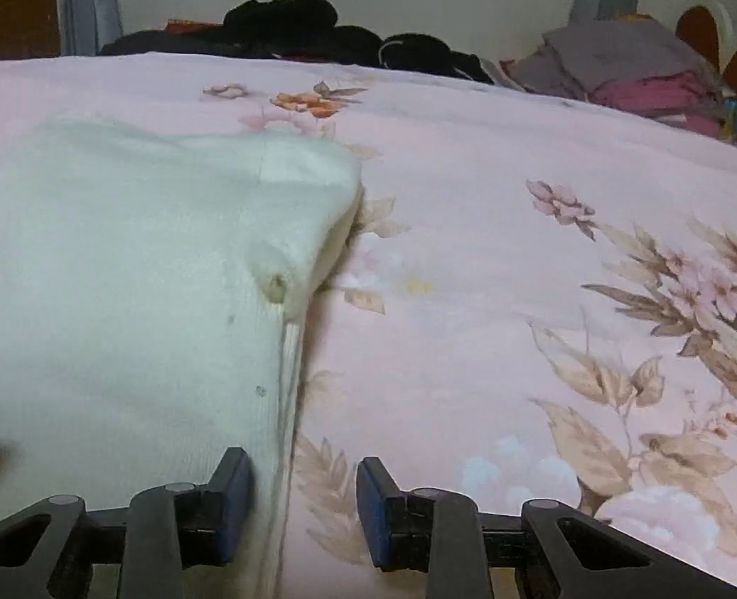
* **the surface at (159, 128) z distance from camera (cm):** 31.0
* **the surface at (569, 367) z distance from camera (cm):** 19.2
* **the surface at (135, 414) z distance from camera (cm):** 13.3
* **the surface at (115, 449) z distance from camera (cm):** 12.4
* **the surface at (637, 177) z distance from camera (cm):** 35.9
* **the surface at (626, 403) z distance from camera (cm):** 18.2
